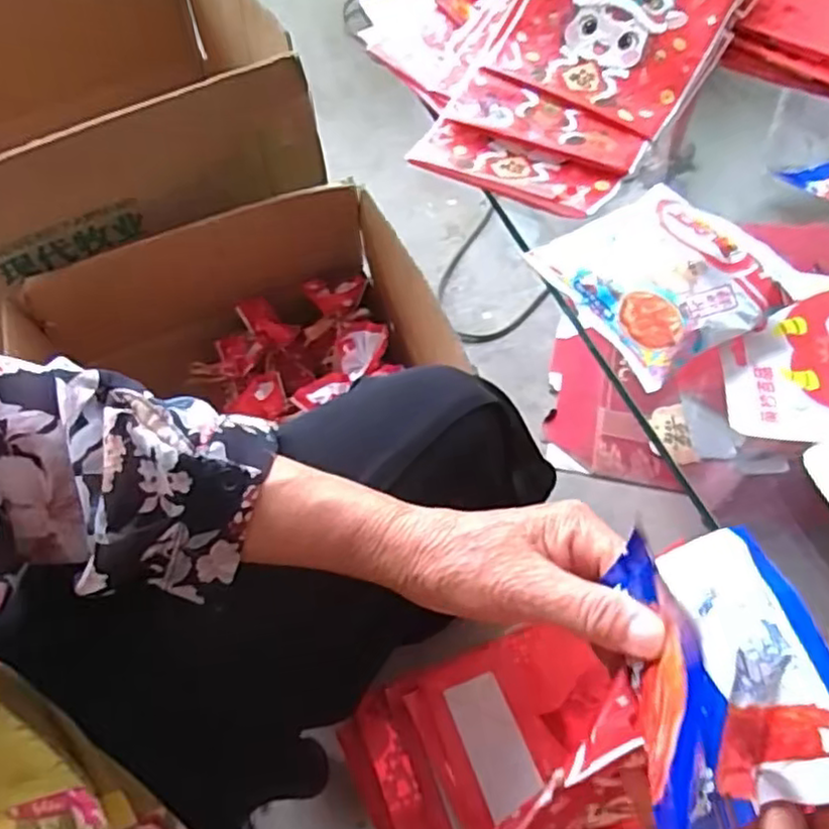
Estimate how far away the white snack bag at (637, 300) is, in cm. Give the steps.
Edge pixels: (589, 325), (739, 228)
Physical size ≈ 10.7 cm
Size in pixels = sqrt((739 - 589)^2 + (325 - 228)^2) = 179 px
Focal length ≈ 690 px
Depth = focal length * physical size / size in pixels = 690 * 10.7 / 179 = 41.2 cm
